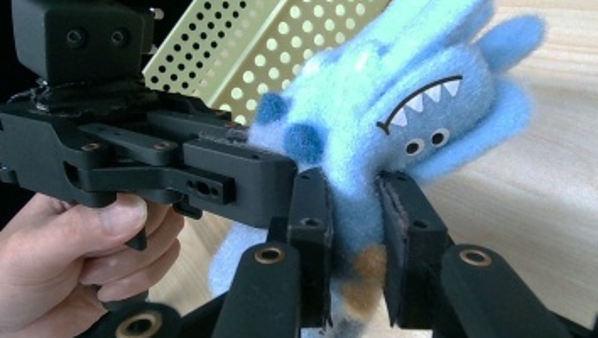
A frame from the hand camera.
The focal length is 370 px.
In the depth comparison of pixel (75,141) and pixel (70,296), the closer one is pixel (75,141).
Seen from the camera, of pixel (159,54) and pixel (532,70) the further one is pixel (159,54).
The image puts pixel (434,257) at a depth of 7 cm.
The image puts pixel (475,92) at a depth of 9 cm.
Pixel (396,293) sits 8 cm from the camera.
